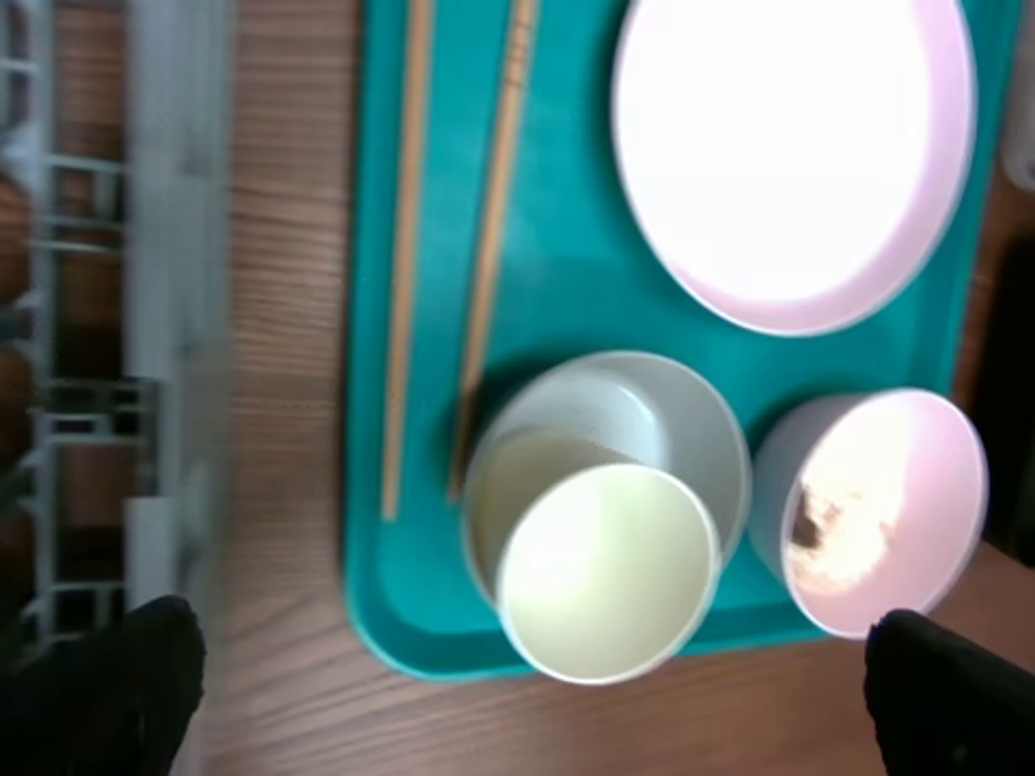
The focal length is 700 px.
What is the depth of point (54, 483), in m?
0.237
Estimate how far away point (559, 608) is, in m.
0.229
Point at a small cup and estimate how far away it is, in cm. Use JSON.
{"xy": [594, 550], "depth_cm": 23.1}
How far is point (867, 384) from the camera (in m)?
0.363
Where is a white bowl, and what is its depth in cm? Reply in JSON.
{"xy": [796, 104], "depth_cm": 31.3}
